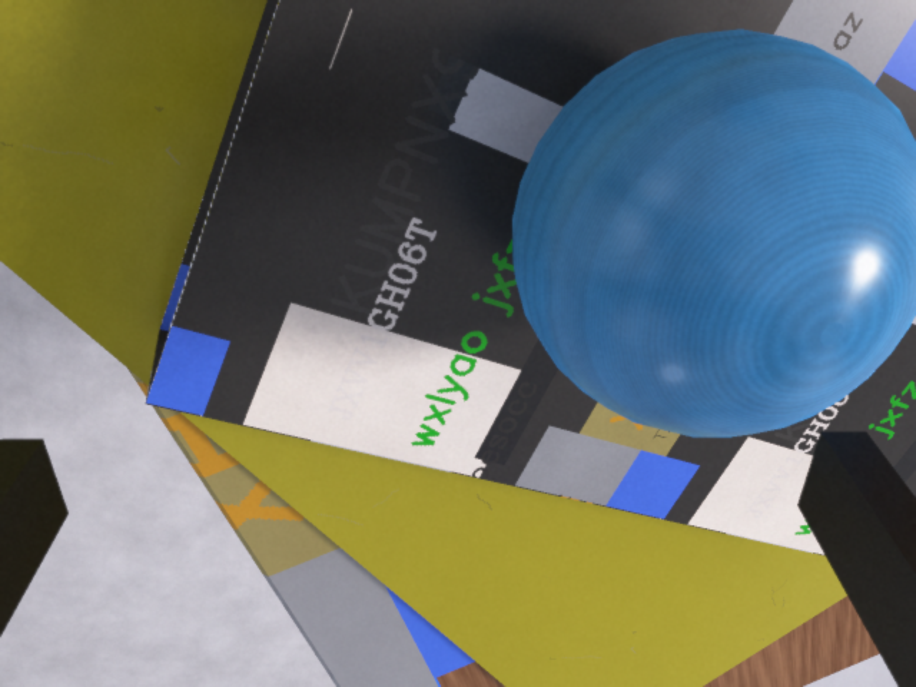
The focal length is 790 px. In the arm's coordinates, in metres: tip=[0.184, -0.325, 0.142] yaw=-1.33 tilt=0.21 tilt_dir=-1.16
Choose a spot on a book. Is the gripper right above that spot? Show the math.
Book: at (412, 254)
Where the gripper would land: (372, 275)
Gap right in the picture ≈ 0.009 m
Gap up in the picture ≈ 0.004 m
Picture right, in the arm's axes = (cos(yaw), sin(yaw)) = (cos(-1.33), sin(-1.33)) = (0.238, -0.971)
Picture up, in the arm's axes = (-sin(yaw), cos(yaw)) = (0.971, 0.238)
Move = gap right × picture right + gap up × picture up = 0.009 × (0.238, -0.971) + 0.004 × (0.971, 0.238) = (0.006, -0.008) m
New position = tip + move = (0.184, -0.325) + (0.006, -0.008) = (0.190, -0.333) m
Length of the move = √(0.006² + (-0.008)²) = 0.010 m
Lined up (within 0.02 m)? 0.010 < 0.02, so yes
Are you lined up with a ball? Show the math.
Ball: at (720, 234)
Where the gripper would land: (372, 275)
Gap right in the picture ≈ 0.038 m
Gap up in the picture ≈ 0.030 m
Picture right, in the arm's axes = (cos(yaw), sin(yaw)) = (cos(-1.33), sin(-1.33)) = (0.238, -0.971)
Picture up, in the arm's axes = (-sin(yaw), cos(yaw)) = (0.971, 0.238)
Move = gap right × picture right + gap up × picture up = 0.038 × (0.238, -0.971) + 0.030 × (0.971, 0.238) = (0.038, -0.030) m
New position = tip + move = (0.184, -0.325) + (0.038, -0.030) = (0.222, -0.355) m
Length of the move = √(0.038² + (-0.030)²) = 0.048 m
Lined up (within 0.02 m)? 0.048 ≥ 0.02, so no
